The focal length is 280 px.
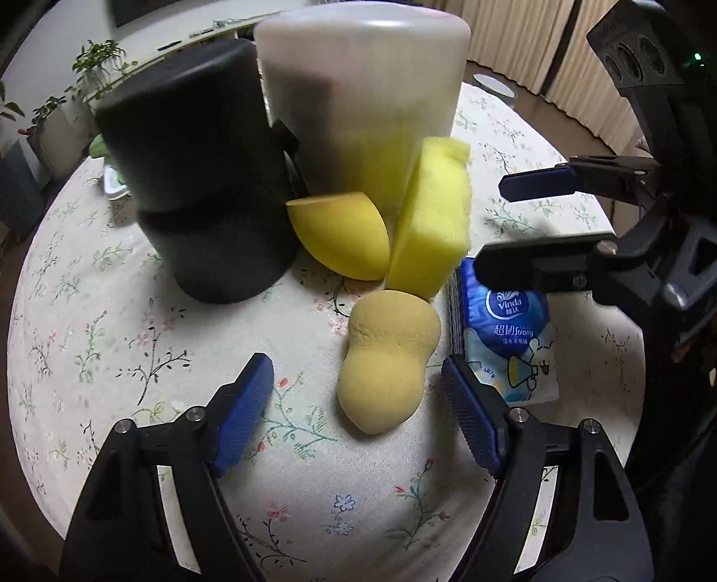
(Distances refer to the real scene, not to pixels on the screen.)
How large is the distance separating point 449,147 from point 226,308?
14.3 cm

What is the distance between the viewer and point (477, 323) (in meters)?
0.11

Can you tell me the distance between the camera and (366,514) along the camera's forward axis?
0.307 feet

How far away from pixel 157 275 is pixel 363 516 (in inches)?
6.97

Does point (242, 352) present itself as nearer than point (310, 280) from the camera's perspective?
Yes

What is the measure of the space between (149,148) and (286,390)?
11.5 centimetres

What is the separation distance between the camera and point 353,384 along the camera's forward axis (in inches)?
3.83

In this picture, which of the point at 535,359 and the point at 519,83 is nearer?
the point at 535,359

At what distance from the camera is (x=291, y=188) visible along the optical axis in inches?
4.98

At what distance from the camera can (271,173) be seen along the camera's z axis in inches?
4.25

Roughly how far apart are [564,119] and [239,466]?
2945 millimetres

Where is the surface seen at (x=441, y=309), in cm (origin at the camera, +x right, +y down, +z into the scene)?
(4.6, 1.2, 14.4)

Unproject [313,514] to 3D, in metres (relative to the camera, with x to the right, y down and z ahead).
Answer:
(-0.019, 0.102, 0.092)

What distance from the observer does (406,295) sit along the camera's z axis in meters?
0.11

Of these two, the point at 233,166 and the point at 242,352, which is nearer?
the point at 233,166

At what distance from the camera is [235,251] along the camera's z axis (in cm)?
11.4

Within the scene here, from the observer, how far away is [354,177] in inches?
5.49
